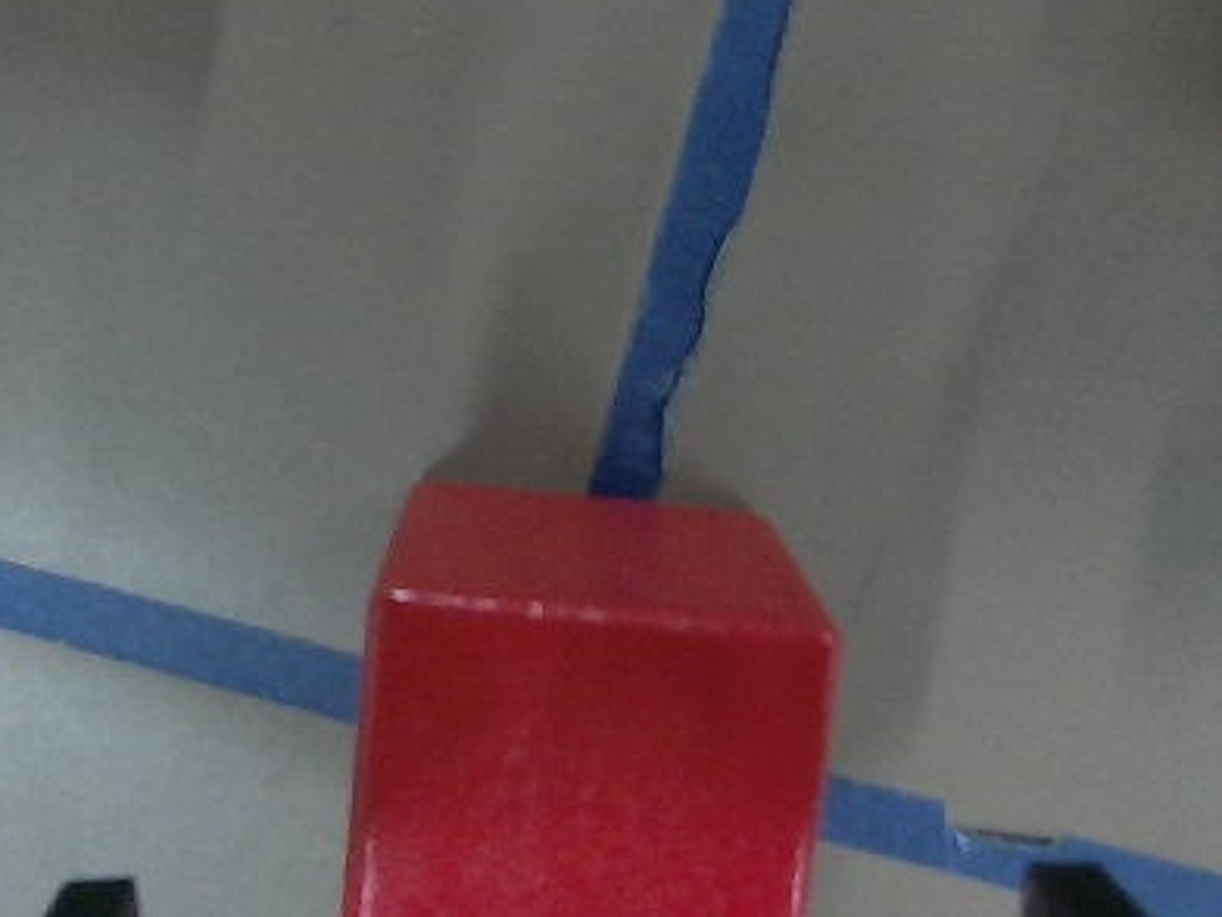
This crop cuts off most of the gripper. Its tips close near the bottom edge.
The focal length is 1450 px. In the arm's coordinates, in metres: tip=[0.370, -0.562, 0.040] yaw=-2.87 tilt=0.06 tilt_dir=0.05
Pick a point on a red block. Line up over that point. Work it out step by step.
Red block: pixel (600, 675)
Spot straight below the gripper: (571, 902)
Offset right in the picture ~ 0.004 m
Offset up in the picture ~ 0.028 m
Picture right, in the arm's axes = (cos(yaw), sin(yaw)) = (cos(-2.87), sin(-2.87)) = (-0.963, -0.268)
Picture up, in the arm's axes = (-sin(yaw), cos(yaw)) = (0.268, -0.963)
Move = offset right * picture right + offset up * picture up = 0.004 * (-0.963, -0.268) + 0.028 * (0.268, -0.963) = (0.004, -0.028) m
New position = tip + move = (0.370, -0.562) + (0.004, -0.028) = (0.374, -0.590) m
Distance to move = sqrt(0.004**2 + (-0.028)**2) = 0.028 m
Lined up already (within 0.02 m)? 0.028 >= 0.02, so no
